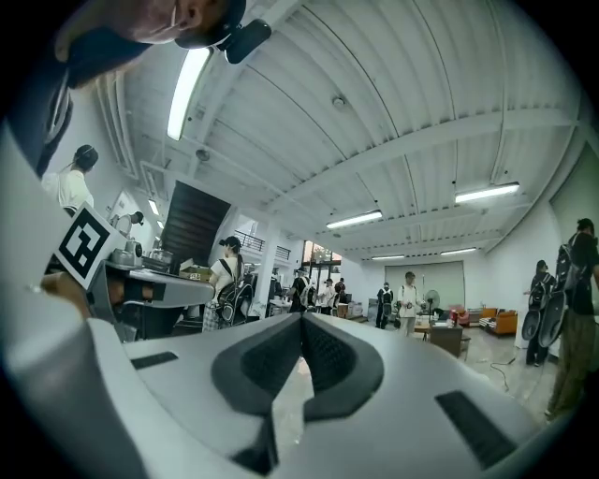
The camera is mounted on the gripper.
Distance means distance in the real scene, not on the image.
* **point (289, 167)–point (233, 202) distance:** 1.46 meters
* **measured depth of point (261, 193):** 2.84 meters
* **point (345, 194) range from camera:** 2.53 meters
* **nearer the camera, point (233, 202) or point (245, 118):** Point (245, 118)
